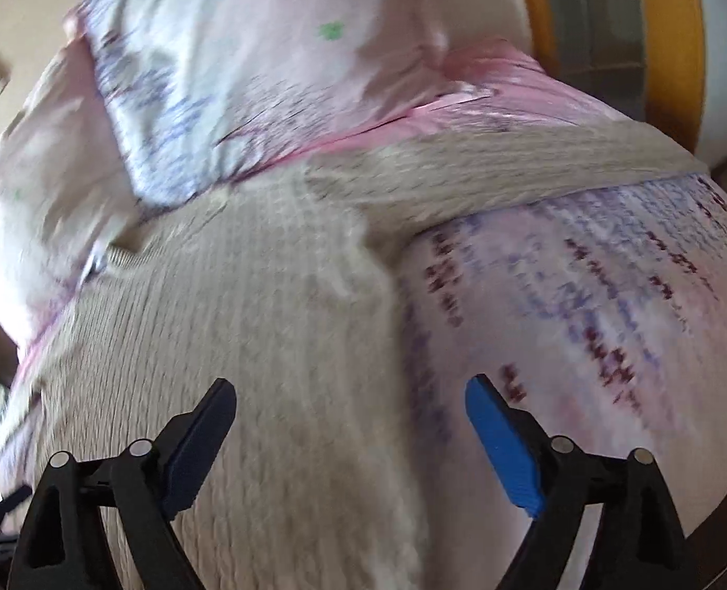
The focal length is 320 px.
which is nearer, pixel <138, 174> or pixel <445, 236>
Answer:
Pixel <445, 236>
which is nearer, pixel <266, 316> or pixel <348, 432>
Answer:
Pixel <348, 432>
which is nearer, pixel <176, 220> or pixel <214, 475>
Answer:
Pixel <214, 475>
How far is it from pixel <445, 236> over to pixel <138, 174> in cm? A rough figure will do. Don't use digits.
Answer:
Thirty-seven centimetres
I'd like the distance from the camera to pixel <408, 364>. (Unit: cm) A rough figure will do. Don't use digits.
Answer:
Sixteen centimetres
